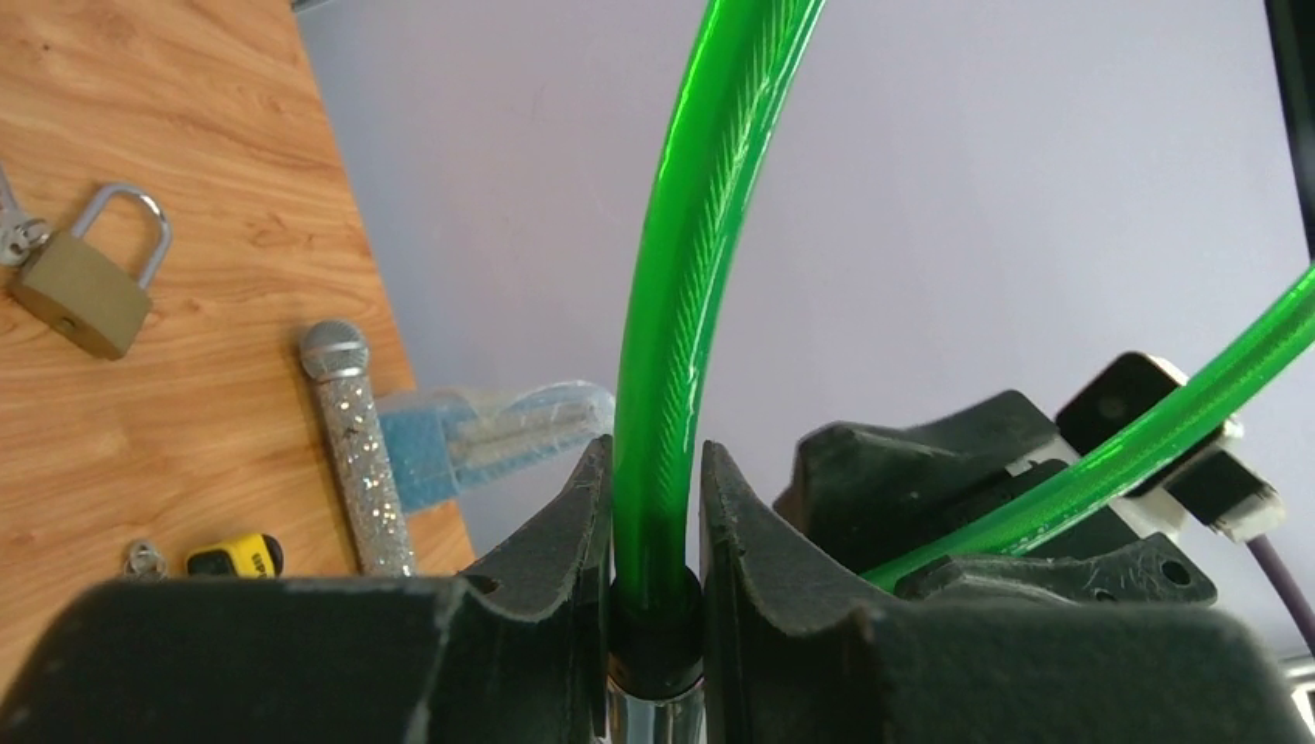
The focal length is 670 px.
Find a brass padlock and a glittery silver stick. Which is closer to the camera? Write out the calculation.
Brass padlock: pixel (86, 285), depth ≈ 34.8 cm
Glittery silver stick: pixel (357, 448), depth ≈ 52.0 cm
Depths: 34.8 < 52.0
Closer to the camera: brass padlock
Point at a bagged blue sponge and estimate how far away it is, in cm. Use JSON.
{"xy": [464, 440], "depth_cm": 57.7}
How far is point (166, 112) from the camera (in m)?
0.460
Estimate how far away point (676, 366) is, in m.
0.093
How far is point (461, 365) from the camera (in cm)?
76.8
